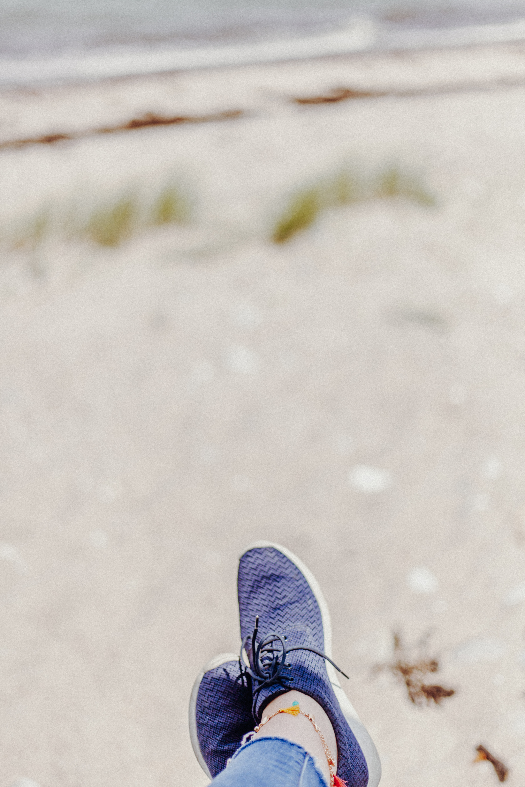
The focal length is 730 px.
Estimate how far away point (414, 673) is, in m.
0.736
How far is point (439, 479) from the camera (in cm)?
88.0
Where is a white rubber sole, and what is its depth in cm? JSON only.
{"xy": [193, 705], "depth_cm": 72.4}
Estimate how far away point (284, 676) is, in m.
0.729
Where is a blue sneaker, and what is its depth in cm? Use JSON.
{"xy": [219, 713], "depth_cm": 73.9}
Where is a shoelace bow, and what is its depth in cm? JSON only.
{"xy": [271, 663], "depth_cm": 74.8}
